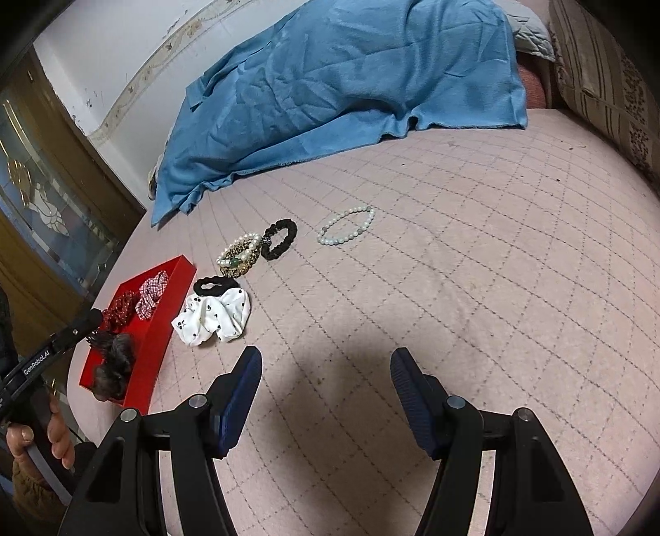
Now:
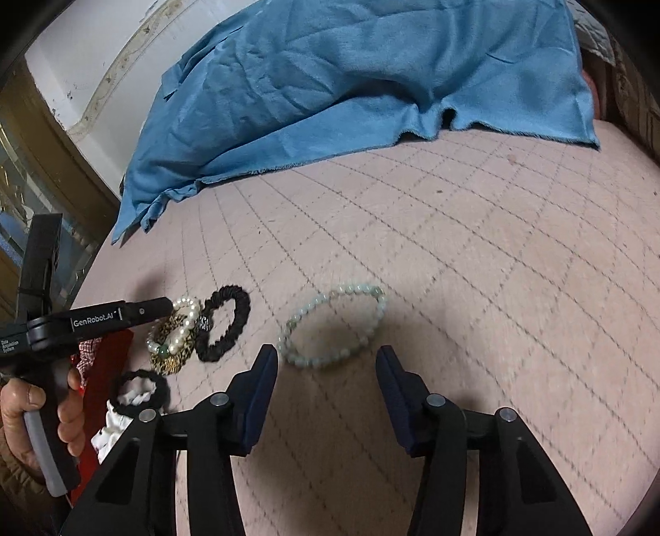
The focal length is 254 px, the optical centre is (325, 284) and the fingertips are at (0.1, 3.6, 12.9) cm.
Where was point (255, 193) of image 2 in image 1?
[286, 177]
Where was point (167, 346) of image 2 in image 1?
[238, 258]
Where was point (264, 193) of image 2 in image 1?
[293, 176]
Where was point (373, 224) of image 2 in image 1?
[364, 183]
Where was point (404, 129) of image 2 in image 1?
[384, 132]
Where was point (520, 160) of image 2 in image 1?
[456, 143]
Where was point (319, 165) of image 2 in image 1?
[329, 157]
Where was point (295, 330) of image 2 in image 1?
[327, 231]
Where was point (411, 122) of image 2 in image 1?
[389, 127]
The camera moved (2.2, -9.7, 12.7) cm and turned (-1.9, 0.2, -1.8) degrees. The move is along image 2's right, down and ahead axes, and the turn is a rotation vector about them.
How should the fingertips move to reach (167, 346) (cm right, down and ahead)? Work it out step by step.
Match in image 1: (238, 258)
Lens distortion: too large to triangulate
Depth by eye ≈ 17.7 cm
Right of the camera ≈ -13.2 cm
Down from the camera ≈ 5.2 cm
From the fingertips = (right, down, depth) − fingertips = (-13.2, 5.2, 17.7) − (0.1, 3.6, 12.9) = (-13.3, 1.6, 4.8) cm
Would closing now pinch that exact spot? no
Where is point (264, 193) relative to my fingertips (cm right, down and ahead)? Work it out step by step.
Match in image 1: (293, 176)
Lens distortion: too large to triangulate
Depth by eye ≈ 27.7 cm
Right of the camera ≈ -7.2 cm
Down from the camera ≈ -10.6 cm
From the fingertips = (right, down, depth) − fingertips = (-7.2, -10.6, 27.7) − (0.1, 3.6, 12.9) = (-7.3, -14.2, 14.8) cm
Would closing now pinch that exact spot? no
